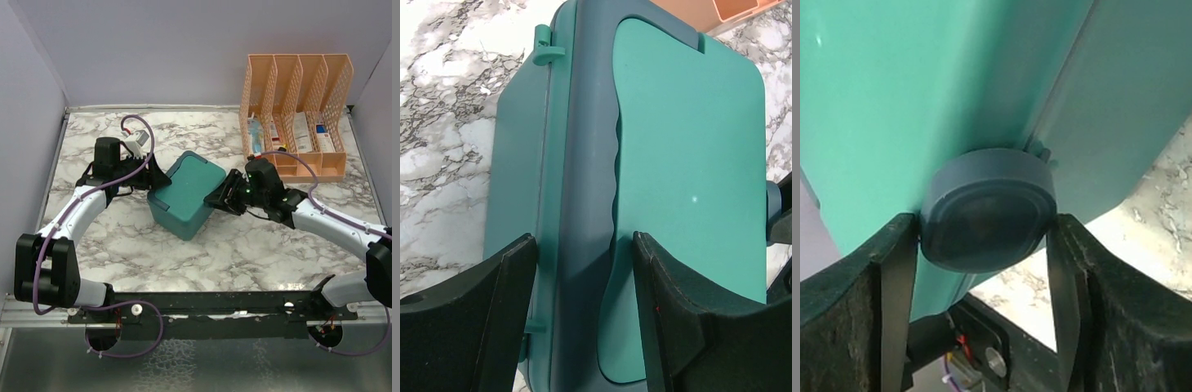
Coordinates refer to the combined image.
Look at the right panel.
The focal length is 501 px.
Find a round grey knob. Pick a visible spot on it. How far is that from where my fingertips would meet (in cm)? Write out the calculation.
Where the fingertips would meet: pixel (982, 222), depth ≈ 14.9 cm
Round grey knob: pixel (987, 197), depth ≈ 13.2 cm
Forward = object depth - fingertip depth = 13.2 - 14.9 = -1.7 cm
Right of the fingertips ≈ 0.2 cm
Down from the fingertips ≈ -0.9 cm
Straight-line distance = sqrt(forward^2 + right^2 + down^2) = sqrt((-1.7)^2 + 0.2^2 + (-0.9)^2) = 1.9 cm
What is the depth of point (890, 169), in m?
0.152
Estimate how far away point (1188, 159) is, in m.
0.250
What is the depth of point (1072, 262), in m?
0.106
